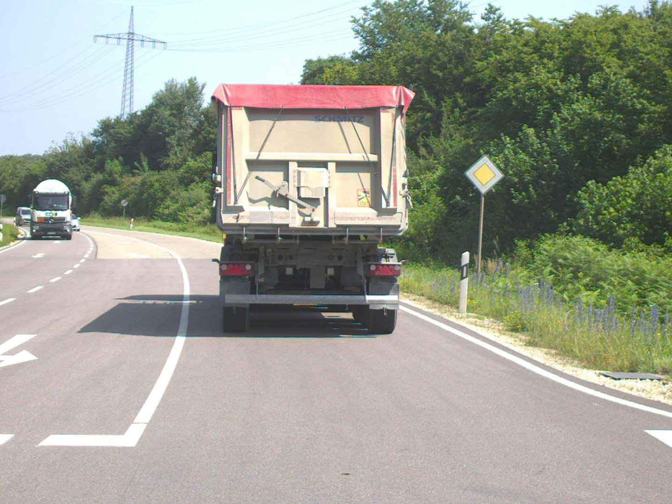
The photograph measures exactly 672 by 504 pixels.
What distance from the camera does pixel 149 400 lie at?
14.3m

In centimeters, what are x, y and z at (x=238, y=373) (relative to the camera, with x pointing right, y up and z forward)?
(-102, -126, 1680)

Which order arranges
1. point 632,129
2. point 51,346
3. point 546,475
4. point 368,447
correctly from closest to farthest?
point 546,475 → point 368,447 → point 51,346 → point 632,129

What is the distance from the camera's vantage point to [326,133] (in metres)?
21.2

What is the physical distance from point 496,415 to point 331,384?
2.66 meters

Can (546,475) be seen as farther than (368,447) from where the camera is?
No

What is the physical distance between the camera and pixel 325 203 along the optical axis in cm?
2078

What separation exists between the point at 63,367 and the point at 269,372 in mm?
2222

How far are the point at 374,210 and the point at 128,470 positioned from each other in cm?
1092

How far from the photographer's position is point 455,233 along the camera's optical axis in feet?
207

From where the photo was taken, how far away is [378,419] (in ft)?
42.9

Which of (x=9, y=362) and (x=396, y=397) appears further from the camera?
(x=9, y=362)

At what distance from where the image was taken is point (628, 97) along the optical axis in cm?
4837

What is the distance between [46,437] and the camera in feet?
38.4

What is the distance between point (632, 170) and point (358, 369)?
32072mm

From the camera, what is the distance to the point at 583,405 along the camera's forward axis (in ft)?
47.1

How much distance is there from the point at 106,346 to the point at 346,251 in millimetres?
3560

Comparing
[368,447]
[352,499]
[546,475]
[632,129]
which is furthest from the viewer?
[632,129]

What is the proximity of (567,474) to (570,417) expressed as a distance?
3.08 meters

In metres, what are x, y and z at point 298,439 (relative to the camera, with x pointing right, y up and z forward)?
(-0.28, -1.36, 11.87)

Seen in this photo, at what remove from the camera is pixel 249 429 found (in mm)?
12379

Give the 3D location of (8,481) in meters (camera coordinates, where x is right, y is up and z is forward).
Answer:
(-1.97, -1.37, 9.71)

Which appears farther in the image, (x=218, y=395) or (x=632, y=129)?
(x=632, y=129)
